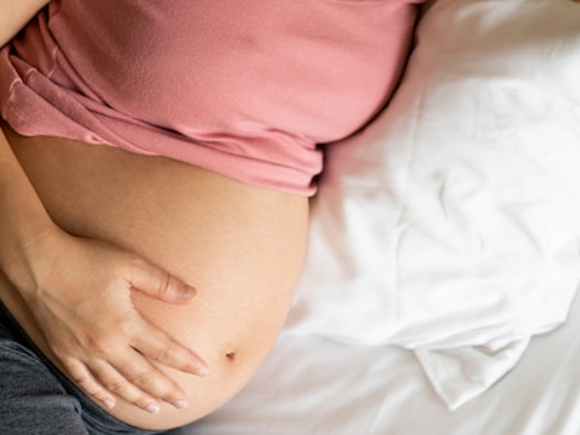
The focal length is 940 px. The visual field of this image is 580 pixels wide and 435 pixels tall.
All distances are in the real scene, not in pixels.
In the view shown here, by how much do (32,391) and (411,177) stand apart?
49cm

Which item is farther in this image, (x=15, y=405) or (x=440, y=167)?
(x=440, y=167)

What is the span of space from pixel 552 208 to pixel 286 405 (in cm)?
39

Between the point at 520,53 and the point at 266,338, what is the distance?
434 mm

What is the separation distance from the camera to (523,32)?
1066 mm

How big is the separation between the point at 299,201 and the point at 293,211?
0.07 feet

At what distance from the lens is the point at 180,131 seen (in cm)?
104

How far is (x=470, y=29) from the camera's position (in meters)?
1.10

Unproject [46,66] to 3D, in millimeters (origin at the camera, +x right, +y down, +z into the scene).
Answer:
(-278, -172, 1056)

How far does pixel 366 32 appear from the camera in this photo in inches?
43.3

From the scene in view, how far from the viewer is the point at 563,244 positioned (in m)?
1.13

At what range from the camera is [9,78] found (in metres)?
1.05

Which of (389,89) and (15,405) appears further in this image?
(389,89)

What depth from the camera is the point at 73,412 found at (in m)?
0.98

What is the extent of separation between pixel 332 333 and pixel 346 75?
32cm

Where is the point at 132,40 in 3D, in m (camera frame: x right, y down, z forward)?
(-0.17, -0.19, 1.01)

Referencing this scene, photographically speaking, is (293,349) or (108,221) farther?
(293,349)

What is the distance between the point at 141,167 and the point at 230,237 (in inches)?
5.0

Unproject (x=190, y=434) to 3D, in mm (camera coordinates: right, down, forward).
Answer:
(-126, 274, 1192)

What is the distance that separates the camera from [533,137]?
1071 millimetres

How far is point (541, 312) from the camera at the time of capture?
3.73ft
